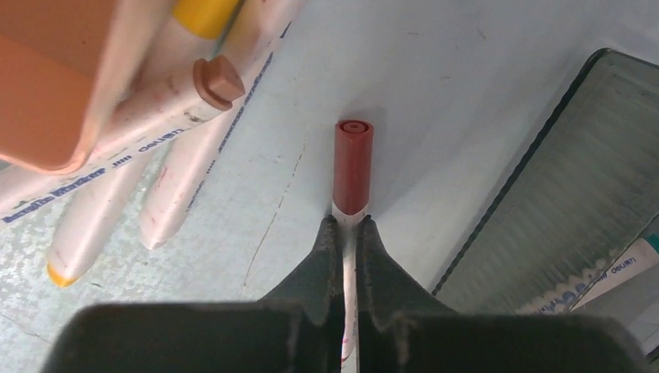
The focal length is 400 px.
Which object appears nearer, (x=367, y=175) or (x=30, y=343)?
(x=367, y=175)

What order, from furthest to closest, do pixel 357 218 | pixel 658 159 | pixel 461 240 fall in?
pixel 461 240 > pixel 357 218 > pixel 658 159

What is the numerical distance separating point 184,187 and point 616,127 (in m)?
0.130

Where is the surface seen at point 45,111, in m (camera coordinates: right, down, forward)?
(-0.052, -0.014, 0.075)

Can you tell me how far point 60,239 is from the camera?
4.81 inches

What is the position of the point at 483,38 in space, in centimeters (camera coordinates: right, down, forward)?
(4.8, -4.6, 12.0)

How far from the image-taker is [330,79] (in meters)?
0.118

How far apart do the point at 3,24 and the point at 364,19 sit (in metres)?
0.086

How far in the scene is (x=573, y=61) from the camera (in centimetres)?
13.1

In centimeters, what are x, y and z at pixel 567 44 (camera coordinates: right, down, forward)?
(8.1, -4.8, 12.7)

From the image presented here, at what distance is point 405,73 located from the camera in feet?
0.400

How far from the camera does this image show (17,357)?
0.513 ft

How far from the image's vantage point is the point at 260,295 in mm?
167

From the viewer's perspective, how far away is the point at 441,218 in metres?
0.163

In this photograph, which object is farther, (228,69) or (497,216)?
(497,216)

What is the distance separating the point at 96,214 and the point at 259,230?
5.1cm

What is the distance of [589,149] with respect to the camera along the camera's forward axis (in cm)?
12.0

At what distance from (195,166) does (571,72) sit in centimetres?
13.1

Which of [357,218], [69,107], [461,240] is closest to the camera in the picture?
[69,107]

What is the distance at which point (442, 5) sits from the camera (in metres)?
0.112

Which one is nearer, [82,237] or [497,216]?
[82,237]

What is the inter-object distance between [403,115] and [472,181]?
0.046 meters

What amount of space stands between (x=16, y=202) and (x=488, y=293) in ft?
0.492
